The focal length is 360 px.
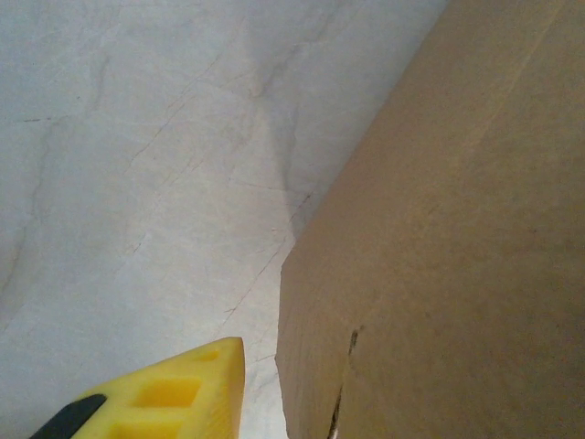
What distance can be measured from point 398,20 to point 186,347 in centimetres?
28.8

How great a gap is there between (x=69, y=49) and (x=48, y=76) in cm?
2.4

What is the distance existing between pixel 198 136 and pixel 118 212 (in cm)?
7.8

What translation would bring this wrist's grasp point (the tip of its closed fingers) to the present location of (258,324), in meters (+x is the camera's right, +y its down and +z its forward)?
(-0.021, 0.038, 0.161)

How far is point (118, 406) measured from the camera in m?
0.060

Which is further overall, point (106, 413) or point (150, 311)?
point (150, 311)

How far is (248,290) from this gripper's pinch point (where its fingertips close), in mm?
165

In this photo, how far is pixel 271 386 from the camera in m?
0.253

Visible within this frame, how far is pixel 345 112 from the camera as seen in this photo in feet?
0.871

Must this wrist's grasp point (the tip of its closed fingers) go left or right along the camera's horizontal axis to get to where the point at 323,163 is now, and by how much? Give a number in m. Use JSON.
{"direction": "right", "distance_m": 0.025}

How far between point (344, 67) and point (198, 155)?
0.126 m

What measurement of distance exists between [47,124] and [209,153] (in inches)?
4.52

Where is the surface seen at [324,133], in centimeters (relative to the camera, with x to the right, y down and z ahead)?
(2.8, -6.4, 26.4)

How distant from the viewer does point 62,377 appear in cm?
24.2

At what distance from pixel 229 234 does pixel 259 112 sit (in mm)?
91

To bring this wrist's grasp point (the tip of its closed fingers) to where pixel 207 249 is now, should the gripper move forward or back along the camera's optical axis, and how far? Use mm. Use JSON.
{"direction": "forward", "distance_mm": 161}

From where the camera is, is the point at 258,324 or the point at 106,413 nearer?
the point at 106,413

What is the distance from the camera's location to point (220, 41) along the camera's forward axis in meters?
0.261

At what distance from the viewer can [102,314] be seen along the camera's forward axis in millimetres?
246

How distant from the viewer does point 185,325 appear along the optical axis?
9.84 inches

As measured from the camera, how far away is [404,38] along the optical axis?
0.272 metres

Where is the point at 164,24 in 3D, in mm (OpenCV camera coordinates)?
(-89, -143, 258)

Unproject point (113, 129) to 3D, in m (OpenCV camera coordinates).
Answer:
(-0.123, -0.065, 0.252)

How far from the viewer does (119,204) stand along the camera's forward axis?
25.0 centimetres
